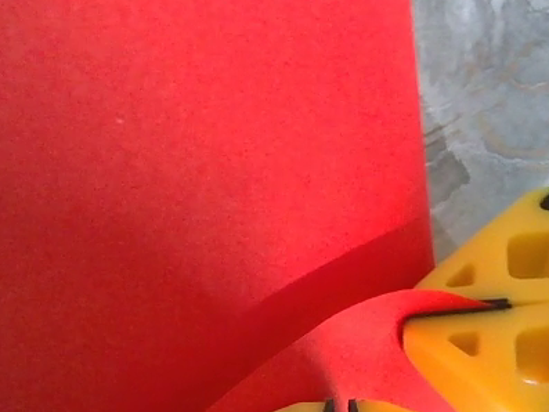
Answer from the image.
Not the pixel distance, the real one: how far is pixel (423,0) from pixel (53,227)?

7.6 cm

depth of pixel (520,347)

9.4 cm

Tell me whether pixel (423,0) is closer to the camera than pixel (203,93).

No

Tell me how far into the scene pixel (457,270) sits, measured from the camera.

10.7 cm

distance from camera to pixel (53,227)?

6.6 cm

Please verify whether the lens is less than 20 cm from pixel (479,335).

Yes

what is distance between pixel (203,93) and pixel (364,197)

3.9 cm

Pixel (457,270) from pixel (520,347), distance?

2.0 cm

